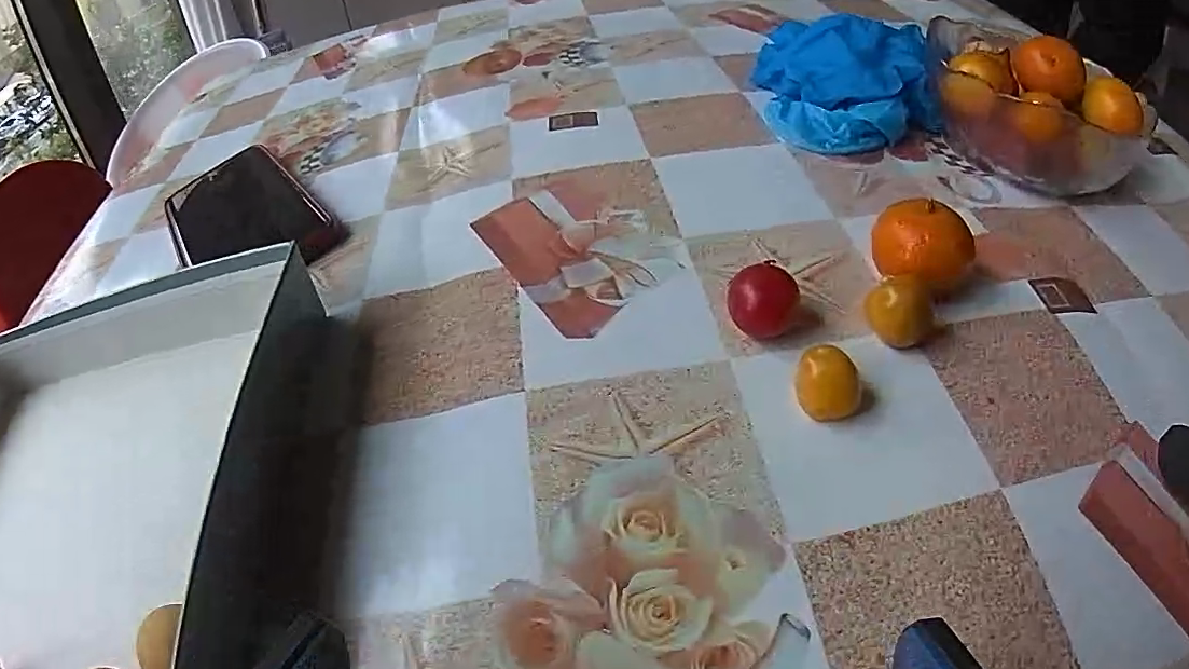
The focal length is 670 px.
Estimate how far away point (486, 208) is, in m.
0.270
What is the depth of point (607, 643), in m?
0.151
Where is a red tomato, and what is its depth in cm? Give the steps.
Pixel: (762, 301)
Edge pixels: (730, 284), (793, 315)
Size in the image = √((793 − 730)² + (315 − 284)²) = 70 px
Actual size ≈ 2.1 cm
Depth = focal length × actual size ÷ size in the image = 670 × 2.1 ÷ 70 = 20.1 cm
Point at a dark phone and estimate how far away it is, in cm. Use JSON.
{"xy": [253, 217], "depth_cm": 28.5}
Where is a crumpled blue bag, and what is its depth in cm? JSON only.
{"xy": [839, 82], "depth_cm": 27.4}
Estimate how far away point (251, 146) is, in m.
0.372
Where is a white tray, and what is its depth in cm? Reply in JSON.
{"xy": [74, 450], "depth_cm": 20.4}
